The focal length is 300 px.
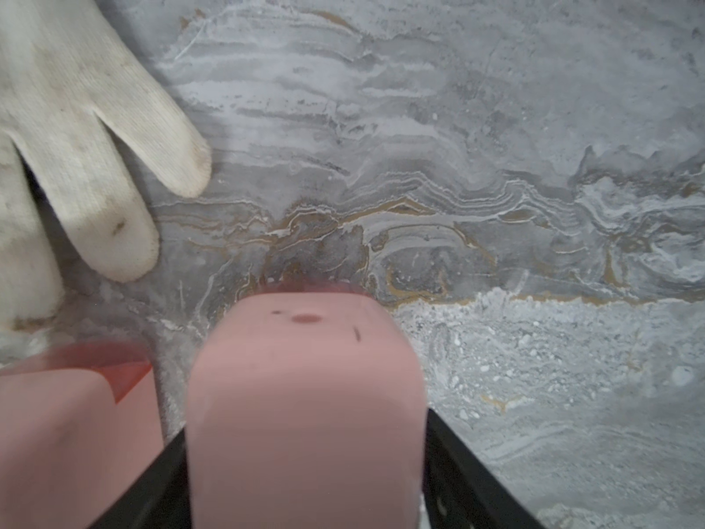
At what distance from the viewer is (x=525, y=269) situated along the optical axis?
0.496 feet

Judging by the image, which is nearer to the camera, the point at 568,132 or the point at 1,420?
the point at 1,420

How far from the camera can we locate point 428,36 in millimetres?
132

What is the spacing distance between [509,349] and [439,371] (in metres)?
0.035

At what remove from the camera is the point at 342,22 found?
125 mm

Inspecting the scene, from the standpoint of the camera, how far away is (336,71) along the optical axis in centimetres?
12.7

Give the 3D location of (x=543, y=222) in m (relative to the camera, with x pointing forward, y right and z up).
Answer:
(0.150, 0.088, 0.018)

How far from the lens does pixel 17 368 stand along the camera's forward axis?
0.111 meters

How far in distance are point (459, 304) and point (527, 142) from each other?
0.075 meters

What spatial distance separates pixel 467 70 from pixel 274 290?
0.410ft

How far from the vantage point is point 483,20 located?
136 millimetres

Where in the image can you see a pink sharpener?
(303, 363)

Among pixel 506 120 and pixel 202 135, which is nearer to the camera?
pixel 202 135

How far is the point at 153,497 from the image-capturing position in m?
0.059

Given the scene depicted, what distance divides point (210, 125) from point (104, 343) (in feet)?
0.331

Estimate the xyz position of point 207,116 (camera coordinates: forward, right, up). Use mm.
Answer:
(119, -62, 59)

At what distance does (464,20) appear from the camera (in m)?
0.134
